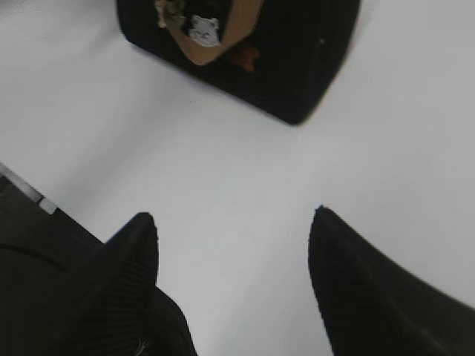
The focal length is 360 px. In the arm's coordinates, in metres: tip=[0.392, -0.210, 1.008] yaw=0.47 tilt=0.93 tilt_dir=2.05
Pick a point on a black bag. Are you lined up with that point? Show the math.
Black bag: at (283, 68)
Where the gripper would land if it went straight down: (236, 319)
Offset right in the picture: about 0.049 m
Offset up in the picture: about 0.217 m
Picture right, in the arm's axes = (cos(yaw), sin(yaw)) = (cos(0.47), sin(0.47)) = (0.892, 0.453)
Picture up, in the arm's axes = (-sin(yaw), cos(yaw)) = (-0.453, 0.892)
Move = offset right * picture right + offset up * picture up = 0.049 * (0.892, 0.453) + 0.217 * (-0.453, 0.892) = (-0.055, 0.216) m
Target = tip + move = (0.392, -0.210) + (-0.055, 0.216) = (0.337, 0.006) m
Length of the move = sqrt((-0.055)^2 + 0.216^2) = 0.223 m
Lined up (within 0.02 m)? 0.223 >= 0.02, so no
